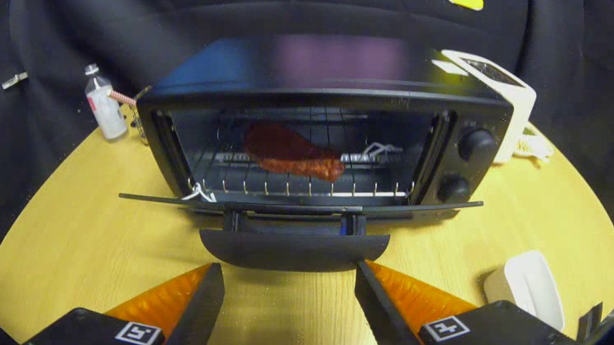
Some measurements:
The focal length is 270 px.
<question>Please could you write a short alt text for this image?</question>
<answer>A gripper faces an open toaster oven on a wooden table.</answer>
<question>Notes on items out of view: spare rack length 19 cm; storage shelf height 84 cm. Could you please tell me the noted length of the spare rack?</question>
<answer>19 cm</answer>
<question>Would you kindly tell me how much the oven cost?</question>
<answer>The photo can't show its price.</answer>
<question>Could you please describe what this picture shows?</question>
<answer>A black toaster oven with its door open and a reddish-brown drumstick-shaped item on its rack sits on a light wooden table, with a gripper's two orange and black fingers in front of it.</answer>
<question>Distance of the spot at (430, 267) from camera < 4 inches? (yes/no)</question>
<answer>No.</answer>
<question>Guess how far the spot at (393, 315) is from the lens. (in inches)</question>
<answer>3.6</answer>
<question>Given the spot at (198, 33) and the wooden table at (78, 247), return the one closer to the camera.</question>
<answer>wooden table at (78, 247)</answer>
